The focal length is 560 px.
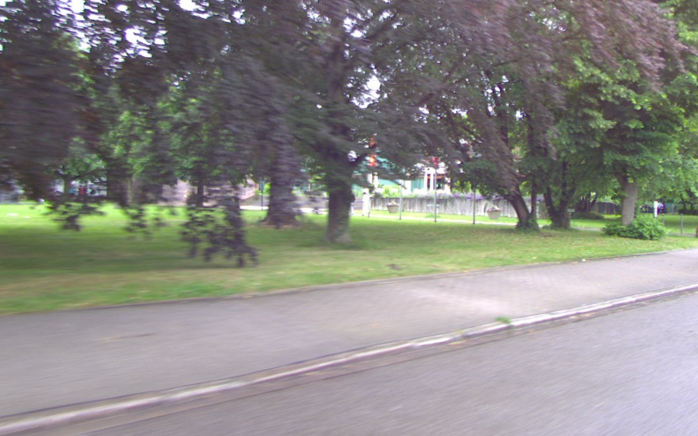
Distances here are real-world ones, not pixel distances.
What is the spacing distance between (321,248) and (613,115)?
1381 centimetres

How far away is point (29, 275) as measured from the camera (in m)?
8.15

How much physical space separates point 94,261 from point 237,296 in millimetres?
3781

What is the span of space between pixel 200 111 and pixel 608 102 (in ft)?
57.8

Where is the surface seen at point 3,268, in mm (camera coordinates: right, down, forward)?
(-5474, 772, 8887)

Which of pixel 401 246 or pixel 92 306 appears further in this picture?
pixel 401 246

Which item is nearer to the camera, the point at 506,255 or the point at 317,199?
the point at 317,199

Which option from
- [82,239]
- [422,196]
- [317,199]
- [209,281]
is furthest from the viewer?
[422,196]

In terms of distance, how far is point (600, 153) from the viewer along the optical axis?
24.9 metres

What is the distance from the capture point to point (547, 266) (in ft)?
41.7

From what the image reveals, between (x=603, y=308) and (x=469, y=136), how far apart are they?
59.8 feet

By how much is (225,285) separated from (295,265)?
2292mm

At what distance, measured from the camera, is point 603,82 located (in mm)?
19724

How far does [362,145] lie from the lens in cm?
1381

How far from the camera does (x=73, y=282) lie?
7.93 metres

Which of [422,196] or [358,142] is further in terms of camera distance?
[422,196]

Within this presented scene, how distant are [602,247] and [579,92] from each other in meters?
6.54

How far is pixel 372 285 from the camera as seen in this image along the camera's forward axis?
30.9ft

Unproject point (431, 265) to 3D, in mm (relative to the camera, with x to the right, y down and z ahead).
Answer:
(1639, 922, 11287)

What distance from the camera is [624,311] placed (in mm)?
8710

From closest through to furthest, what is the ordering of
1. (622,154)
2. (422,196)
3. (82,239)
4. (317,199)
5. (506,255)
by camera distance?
(317,199), (506,255), (82,239), (622,154), (422,196)

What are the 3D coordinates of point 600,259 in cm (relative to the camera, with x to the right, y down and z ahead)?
(657, 103, 1474)

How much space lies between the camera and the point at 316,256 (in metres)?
12.0
